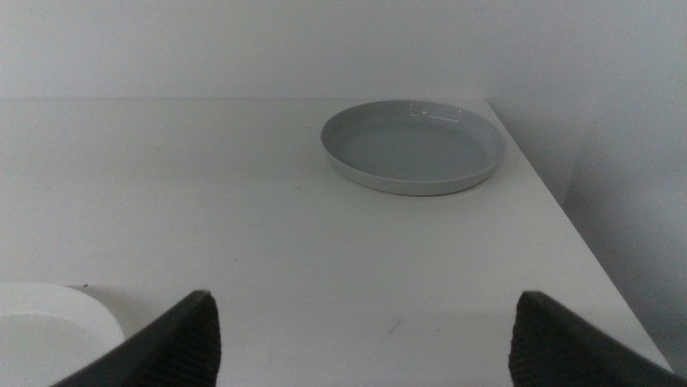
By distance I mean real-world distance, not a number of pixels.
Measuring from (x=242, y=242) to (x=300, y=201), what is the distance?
0.070 meters

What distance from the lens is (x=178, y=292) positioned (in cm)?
33.0

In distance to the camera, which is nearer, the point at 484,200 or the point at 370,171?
the point at 484,200

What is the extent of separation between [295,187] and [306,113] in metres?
0.166

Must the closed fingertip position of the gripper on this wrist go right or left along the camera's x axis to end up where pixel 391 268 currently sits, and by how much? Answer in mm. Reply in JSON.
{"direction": "right", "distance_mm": 28}

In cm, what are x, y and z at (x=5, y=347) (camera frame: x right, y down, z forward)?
(-19.9, 9.1, 28.6)

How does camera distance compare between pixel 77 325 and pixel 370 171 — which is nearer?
pixel 77 325

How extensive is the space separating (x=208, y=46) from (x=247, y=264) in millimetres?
345

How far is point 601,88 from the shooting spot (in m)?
0.606

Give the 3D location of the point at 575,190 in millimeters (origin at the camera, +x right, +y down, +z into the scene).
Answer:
(319, -3, 671)

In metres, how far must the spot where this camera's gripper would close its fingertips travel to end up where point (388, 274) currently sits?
0.234

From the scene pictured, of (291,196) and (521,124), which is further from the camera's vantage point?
(521,124)

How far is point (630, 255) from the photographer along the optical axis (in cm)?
55.9

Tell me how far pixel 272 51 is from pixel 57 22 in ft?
0.828

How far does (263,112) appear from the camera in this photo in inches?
23.09

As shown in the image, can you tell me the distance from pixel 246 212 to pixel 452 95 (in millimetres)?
343

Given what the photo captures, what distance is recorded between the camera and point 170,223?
0.397 metres

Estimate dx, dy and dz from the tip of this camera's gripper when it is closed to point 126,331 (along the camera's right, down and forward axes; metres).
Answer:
(-0.140, 0.053, 0.180)

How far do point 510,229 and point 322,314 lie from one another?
0.178 m

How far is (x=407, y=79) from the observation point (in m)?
0.619

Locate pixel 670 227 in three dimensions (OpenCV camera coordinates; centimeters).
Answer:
(33.1, 3.5, 49.4)

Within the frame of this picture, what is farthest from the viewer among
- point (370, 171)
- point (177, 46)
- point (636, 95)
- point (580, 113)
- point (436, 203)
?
point (580, 113)

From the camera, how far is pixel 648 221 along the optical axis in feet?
1.728

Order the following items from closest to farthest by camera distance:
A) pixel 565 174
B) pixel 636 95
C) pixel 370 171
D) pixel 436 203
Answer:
pixel 436 203 → pixel 370 171 → pixel 636 95 → pixel 565 174

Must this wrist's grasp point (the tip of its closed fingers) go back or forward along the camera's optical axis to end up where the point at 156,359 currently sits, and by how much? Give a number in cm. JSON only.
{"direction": "back", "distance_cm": 3.5}

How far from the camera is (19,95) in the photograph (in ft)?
2.032

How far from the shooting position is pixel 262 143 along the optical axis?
521 millimetres
